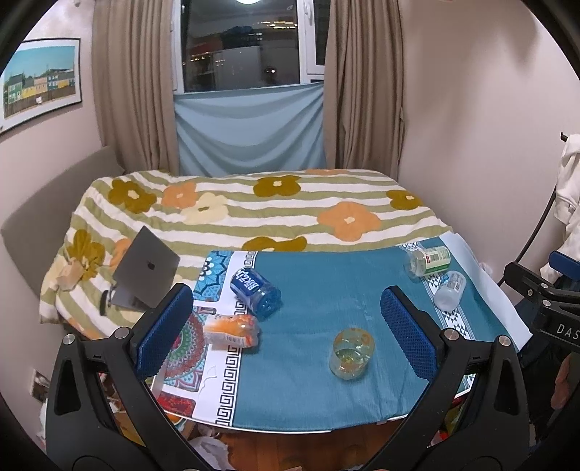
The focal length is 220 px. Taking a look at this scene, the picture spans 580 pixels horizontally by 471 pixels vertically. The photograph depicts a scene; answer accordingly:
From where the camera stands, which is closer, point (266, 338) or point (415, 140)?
point (266, 338)

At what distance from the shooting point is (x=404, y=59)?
104.5 centimetres

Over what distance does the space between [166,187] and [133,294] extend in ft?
2.850

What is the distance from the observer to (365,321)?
367mm

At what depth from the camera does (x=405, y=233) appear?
0.823 m

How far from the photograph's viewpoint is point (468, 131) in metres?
0.730

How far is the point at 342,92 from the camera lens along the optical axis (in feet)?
4.171

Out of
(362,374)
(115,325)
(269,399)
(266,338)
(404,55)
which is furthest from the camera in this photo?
(404,55)

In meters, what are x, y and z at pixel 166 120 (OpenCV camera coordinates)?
(-0.809, -0.676, 1.225)

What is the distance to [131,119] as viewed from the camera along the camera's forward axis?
108.9cm

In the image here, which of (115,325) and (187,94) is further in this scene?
(187,94)

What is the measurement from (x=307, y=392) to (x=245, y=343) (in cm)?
12.4

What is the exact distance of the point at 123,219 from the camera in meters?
0.870

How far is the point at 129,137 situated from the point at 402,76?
189.0cm

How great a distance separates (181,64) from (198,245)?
1.261 meters

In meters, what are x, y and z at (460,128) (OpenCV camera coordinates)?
(0.841, -0.460, 0.781)

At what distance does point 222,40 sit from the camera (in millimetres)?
1113
